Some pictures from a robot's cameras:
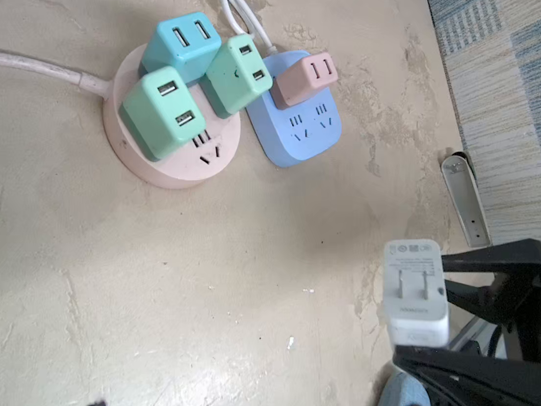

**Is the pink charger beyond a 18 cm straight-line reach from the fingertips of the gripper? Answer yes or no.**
yes

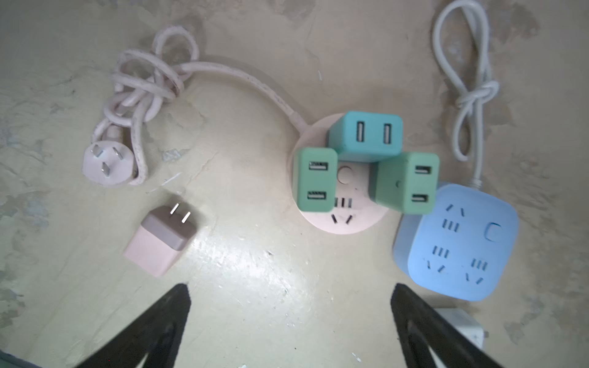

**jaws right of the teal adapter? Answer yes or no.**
no

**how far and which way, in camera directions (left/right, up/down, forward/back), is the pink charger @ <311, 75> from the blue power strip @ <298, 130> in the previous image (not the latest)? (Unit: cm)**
right by 0.5 / up by 3.2 / back by 4.8

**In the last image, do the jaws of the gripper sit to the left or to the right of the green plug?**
left

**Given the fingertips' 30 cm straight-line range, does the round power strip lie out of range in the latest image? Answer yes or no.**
no

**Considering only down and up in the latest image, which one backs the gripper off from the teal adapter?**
down

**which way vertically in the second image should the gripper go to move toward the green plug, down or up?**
up

